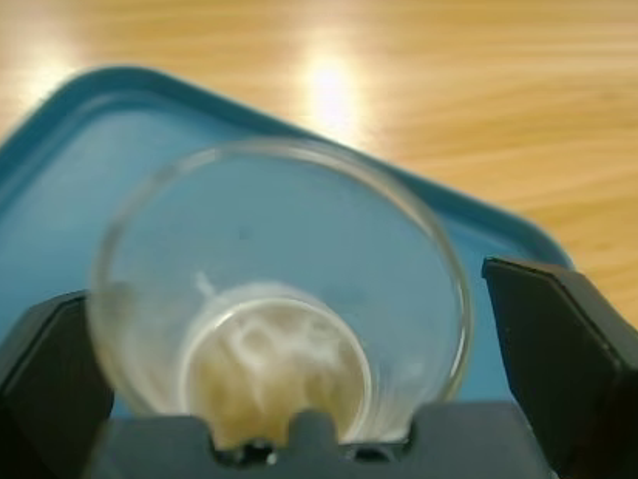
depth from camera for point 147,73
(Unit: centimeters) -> 22.6
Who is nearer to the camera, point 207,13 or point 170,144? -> point 170,144
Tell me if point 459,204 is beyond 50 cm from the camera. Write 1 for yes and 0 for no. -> 0
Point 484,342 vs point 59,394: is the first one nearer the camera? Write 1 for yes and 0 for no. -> 0
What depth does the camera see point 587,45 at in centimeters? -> 31.3
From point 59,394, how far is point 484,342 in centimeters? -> 15.2
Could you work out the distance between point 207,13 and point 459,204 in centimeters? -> 17.6
